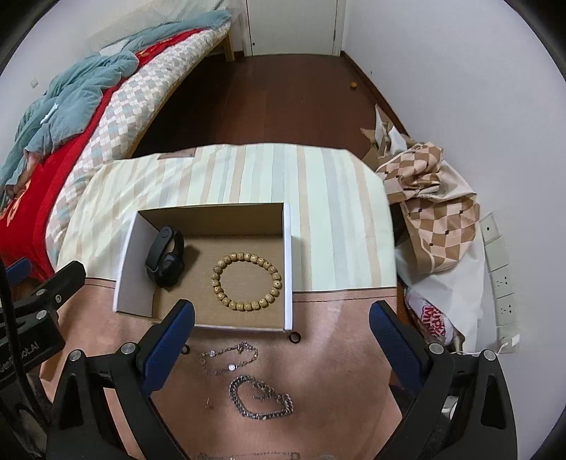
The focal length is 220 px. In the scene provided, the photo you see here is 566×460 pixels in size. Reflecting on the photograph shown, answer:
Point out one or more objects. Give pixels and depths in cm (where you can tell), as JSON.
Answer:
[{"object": "wooden bead bracelet", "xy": [246, 281]}, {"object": "cardboard box", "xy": [288, 268], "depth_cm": 18.2}, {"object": "cloth", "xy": [336, 354], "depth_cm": 21.3}, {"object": "heavy silver link bracelet", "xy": [261, 398]}, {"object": "thin silver chain", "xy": [228, 357]}, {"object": "black wristband", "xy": [166, 256], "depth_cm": 22.1}]

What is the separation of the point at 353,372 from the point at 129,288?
0.264 meters

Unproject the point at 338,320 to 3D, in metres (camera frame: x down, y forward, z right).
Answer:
(0.090, 0.228, 0.063)

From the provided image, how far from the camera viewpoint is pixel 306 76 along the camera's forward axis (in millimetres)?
1281

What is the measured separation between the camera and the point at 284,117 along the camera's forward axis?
1.047 m

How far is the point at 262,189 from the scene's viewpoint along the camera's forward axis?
30.1 centimetres

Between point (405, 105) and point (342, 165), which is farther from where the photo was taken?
point (405, 105)

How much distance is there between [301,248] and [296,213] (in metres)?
0.048

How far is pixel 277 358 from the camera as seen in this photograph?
0.214 m

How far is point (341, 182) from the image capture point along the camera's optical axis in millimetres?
294

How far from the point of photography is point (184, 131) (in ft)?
3.394

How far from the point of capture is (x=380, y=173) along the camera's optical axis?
0.584 m

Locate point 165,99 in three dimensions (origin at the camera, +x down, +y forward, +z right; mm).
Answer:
(-497, 572, -411)

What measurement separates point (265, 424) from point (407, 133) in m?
1.245

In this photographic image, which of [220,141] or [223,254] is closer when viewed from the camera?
[223,254]

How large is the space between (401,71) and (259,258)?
4.066 feet

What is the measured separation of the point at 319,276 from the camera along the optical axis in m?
0.250

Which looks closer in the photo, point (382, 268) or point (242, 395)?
point (242, 395)
